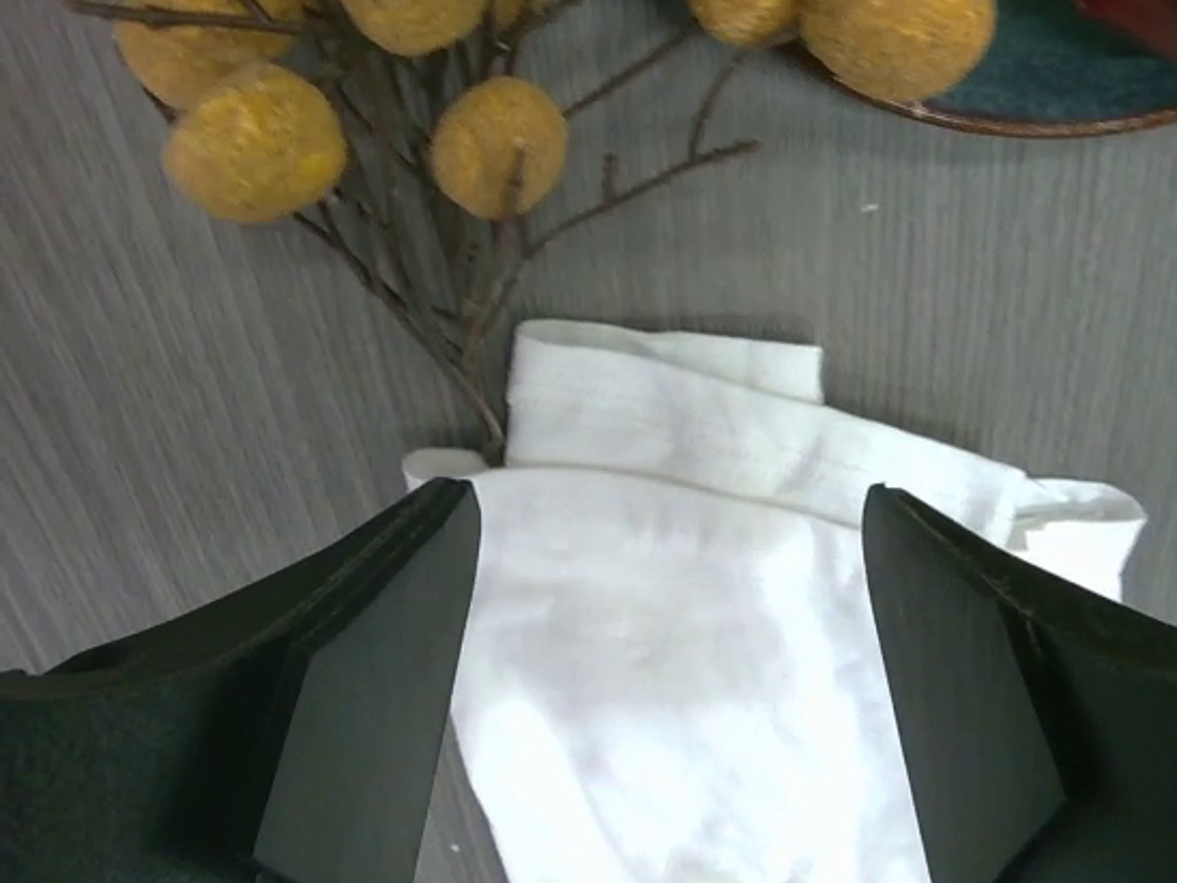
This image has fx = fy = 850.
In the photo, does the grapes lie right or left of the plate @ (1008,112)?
left
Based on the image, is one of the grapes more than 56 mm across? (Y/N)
N
